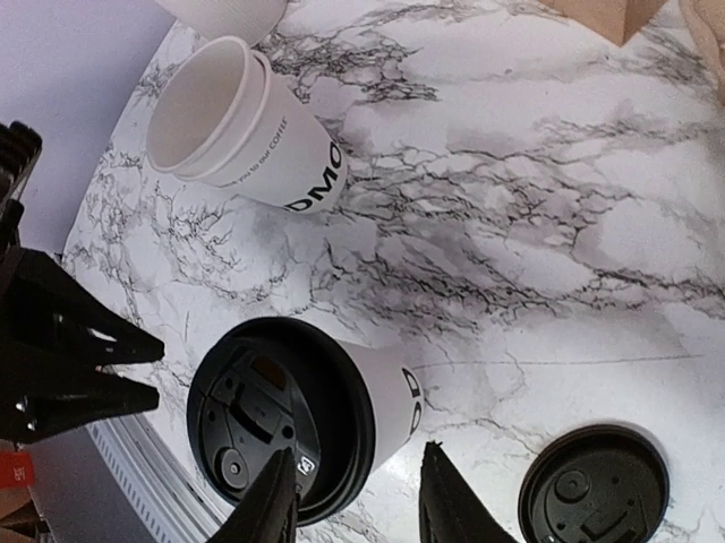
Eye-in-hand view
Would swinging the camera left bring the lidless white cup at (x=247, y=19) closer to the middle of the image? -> Yes.
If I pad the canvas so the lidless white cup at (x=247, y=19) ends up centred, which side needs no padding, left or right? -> Right.
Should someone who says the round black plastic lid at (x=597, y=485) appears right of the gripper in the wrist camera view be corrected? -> No.
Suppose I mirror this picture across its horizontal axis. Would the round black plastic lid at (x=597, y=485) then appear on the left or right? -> Right.
